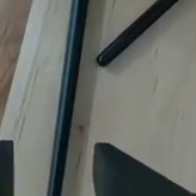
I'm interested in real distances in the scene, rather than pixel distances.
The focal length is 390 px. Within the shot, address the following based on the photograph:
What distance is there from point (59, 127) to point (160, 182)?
69 mm

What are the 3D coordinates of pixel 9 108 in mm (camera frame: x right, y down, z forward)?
(-34, 4, 146)

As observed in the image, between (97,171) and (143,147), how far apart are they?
0.053 m

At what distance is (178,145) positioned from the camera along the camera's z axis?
157mm

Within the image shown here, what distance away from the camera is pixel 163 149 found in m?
0.156

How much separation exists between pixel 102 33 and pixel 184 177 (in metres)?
0.064

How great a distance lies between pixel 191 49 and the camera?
0.525 feet

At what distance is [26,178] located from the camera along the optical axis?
146 mm

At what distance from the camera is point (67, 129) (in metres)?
0.148

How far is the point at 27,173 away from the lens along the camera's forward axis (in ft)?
0.479

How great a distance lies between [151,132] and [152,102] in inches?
0.45

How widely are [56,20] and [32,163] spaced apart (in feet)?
0.183

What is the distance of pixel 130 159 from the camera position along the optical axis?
0.320 ft

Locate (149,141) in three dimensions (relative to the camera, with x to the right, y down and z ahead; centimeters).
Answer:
(1.9, 1.7, 15.5)

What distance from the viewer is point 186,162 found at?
15.8 cm

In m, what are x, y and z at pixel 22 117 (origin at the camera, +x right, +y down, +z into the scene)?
(-0.029, 0.008, 0.147)

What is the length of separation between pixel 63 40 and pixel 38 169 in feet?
0.167

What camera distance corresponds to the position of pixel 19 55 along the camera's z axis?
5.81 inches
